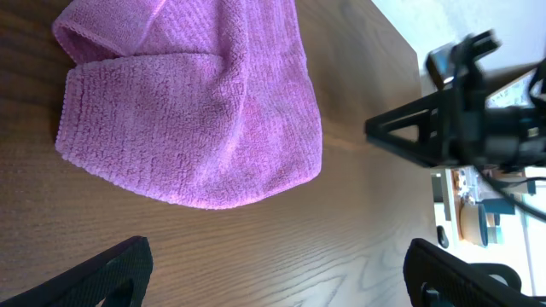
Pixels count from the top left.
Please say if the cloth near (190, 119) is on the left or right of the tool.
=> left
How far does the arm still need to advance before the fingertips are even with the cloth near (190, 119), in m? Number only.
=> 0.130
